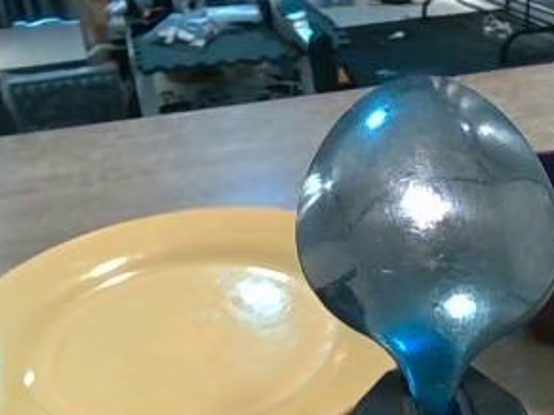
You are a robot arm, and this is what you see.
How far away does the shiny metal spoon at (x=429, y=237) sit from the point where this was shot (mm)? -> Roughly 118mm.
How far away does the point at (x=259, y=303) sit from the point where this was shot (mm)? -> Roughly 355mm.
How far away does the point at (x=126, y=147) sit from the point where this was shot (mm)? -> Roughly 612mm.
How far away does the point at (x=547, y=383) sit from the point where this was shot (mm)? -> Roughly 291mm.
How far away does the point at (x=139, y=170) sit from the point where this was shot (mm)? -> Roughly 561mm.
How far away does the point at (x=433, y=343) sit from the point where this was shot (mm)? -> Roughly 109mm.
